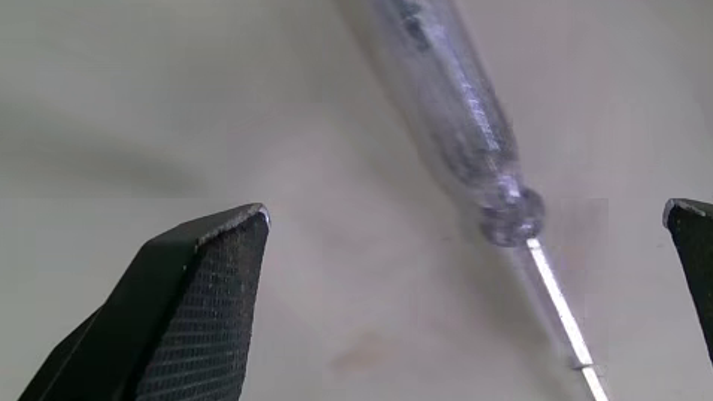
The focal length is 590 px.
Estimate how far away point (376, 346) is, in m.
0.123
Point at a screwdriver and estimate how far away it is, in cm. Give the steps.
Position in the image: (433, 73)
Edges: (437, 156), (509, 124)
Span in pixels = sqrt((509 - 437)^2 + (156 - 124)^2) = 79 px
True span: about 1.4 cm
Depth = focal length * true span / span in pixels = 590 * 1.4 / 79 = 10.5 cm
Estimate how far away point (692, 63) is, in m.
0.105
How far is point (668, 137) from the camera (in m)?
0.110
